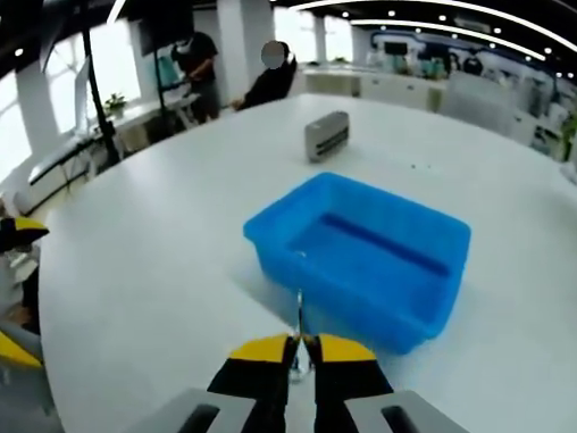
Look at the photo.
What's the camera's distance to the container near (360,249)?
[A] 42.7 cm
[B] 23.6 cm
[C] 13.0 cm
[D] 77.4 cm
B
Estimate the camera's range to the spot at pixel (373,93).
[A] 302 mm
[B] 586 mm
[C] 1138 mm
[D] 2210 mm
D
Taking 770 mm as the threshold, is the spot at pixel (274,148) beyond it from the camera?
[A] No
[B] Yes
A
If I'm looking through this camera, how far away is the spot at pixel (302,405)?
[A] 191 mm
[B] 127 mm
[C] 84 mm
B
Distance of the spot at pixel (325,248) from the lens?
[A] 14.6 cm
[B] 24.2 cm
B
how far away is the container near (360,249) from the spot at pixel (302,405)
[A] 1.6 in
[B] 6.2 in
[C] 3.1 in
B
